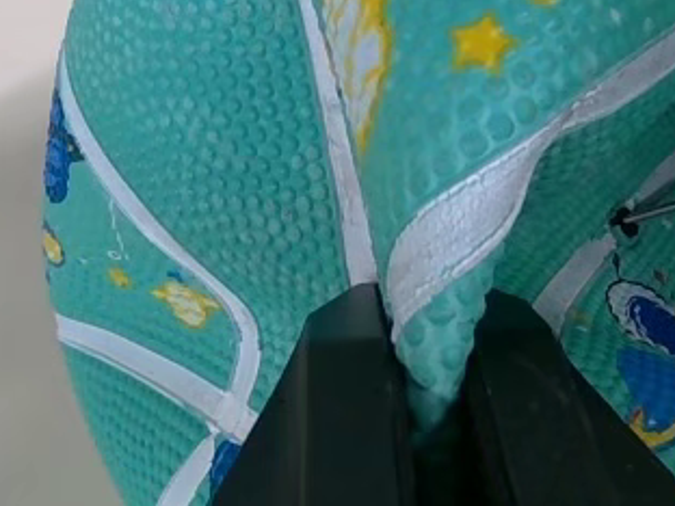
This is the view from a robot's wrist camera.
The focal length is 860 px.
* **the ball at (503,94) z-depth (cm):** 7.5
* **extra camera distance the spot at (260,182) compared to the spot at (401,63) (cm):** 2.7
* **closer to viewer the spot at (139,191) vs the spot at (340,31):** spot at (340,31)
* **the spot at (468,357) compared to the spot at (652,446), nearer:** spot at (468,357)
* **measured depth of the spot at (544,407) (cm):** 6.8
